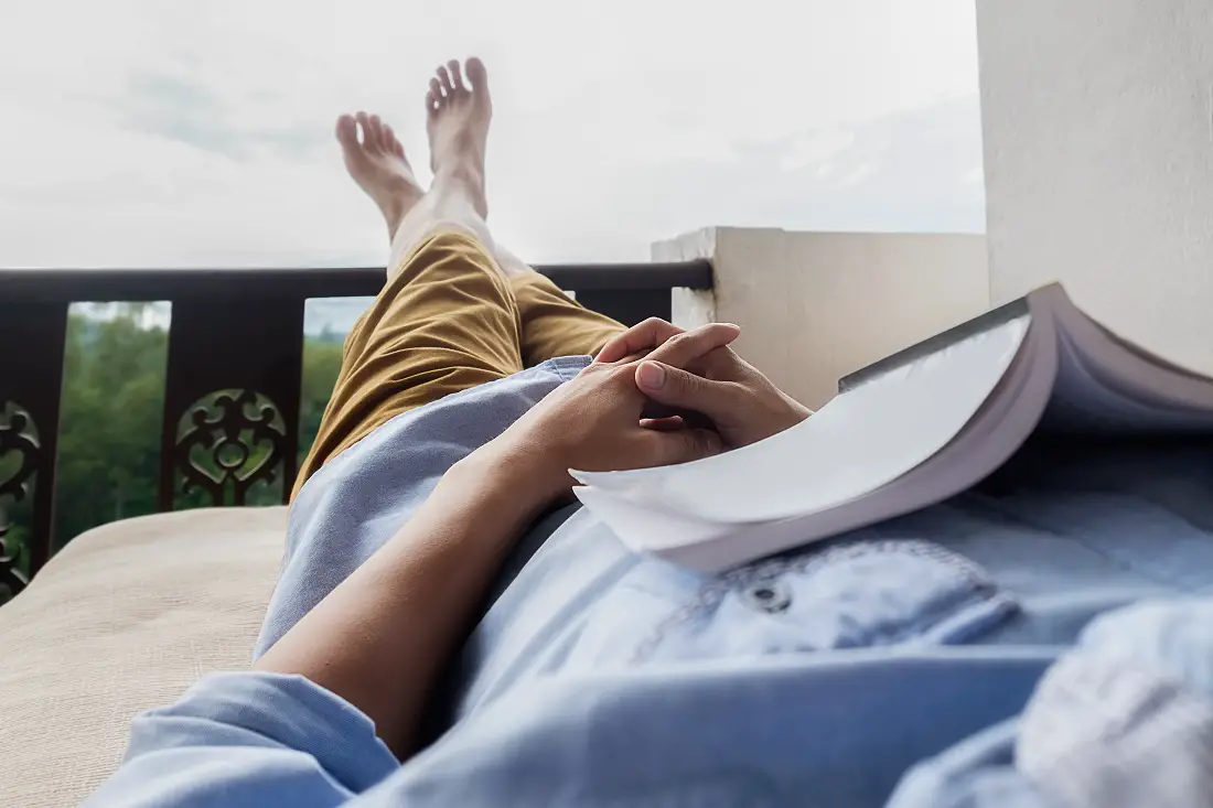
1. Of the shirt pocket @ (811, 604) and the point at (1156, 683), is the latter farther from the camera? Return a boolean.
false
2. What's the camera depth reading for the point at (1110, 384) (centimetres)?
roughly 28.4 centimetres
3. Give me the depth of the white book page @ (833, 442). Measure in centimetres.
roughly 32.4 centimetres
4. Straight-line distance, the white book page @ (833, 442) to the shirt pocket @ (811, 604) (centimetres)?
roughly 7.8 centimetres
